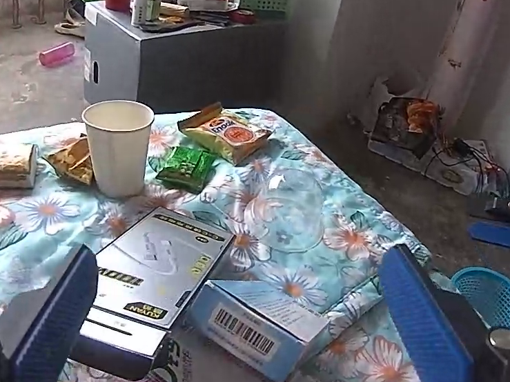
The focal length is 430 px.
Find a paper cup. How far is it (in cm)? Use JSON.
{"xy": [117, 156], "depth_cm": 40.0}
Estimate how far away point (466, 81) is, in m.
1.45
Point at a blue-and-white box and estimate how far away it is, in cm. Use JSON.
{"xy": [262, 320], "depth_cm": 22.4}
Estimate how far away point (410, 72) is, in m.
1.78
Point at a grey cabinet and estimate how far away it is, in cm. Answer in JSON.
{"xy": [177, 52], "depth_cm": 112.9}
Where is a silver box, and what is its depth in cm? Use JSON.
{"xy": [159, 265], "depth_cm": 28.6}
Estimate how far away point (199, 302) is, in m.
0.24
